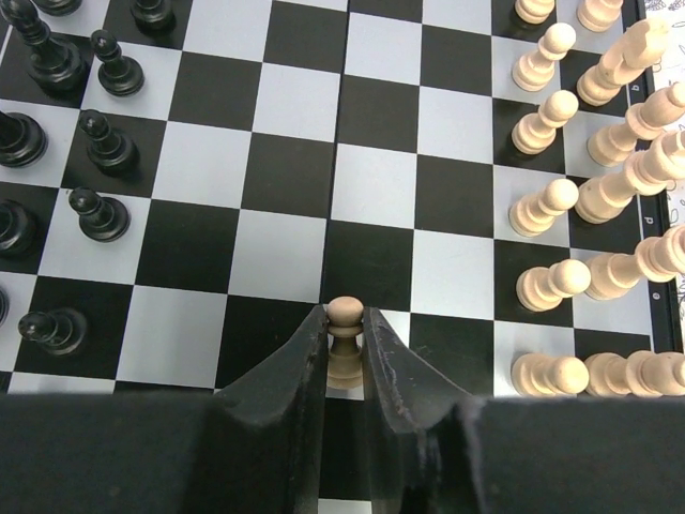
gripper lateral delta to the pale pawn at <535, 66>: right by 8 cm
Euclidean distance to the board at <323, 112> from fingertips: 8 cm
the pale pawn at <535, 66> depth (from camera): 19 cm
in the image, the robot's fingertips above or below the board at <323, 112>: below
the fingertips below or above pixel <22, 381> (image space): above
